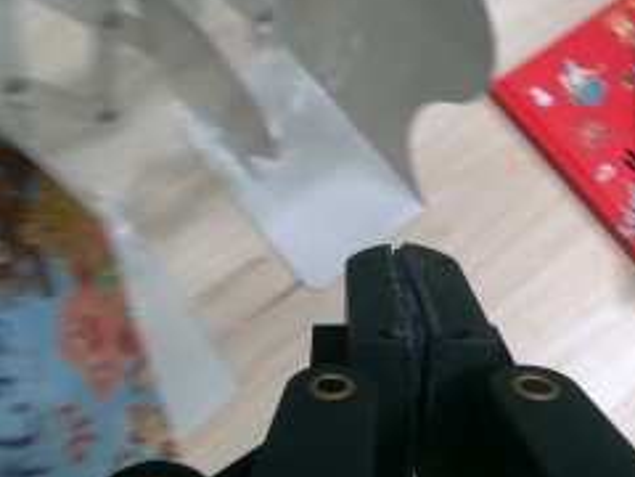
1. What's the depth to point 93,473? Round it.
22 cm
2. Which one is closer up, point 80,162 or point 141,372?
point 141,372
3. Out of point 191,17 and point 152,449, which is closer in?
point 191,17
